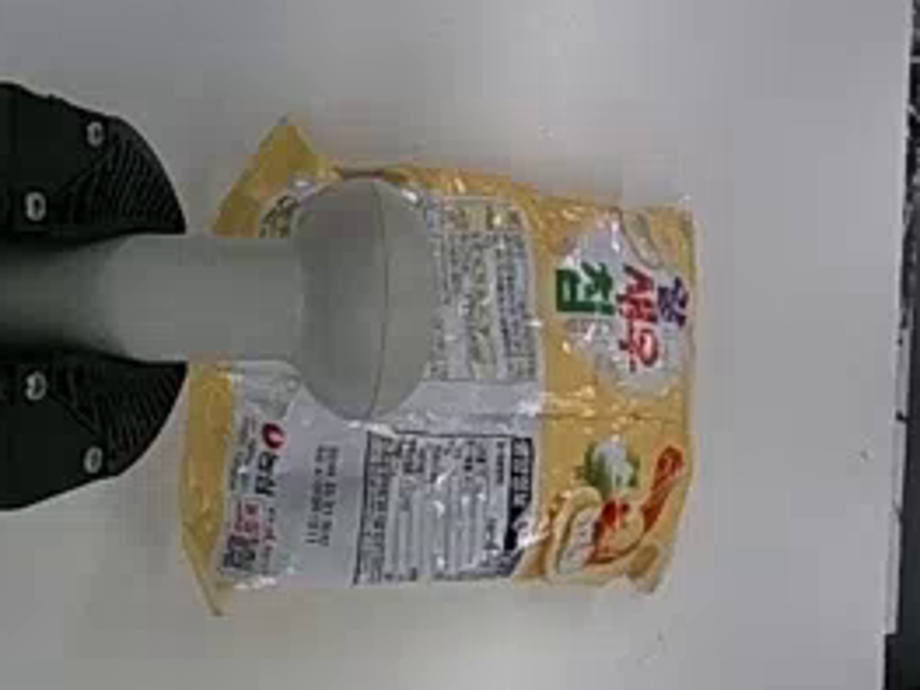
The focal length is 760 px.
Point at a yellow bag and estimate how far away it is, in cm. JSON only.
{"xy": [519, 478], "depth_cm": 29.1}
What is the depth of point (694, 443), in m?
0.424
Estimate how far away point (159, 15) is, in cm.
29.1
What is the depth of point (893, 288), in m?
0.519
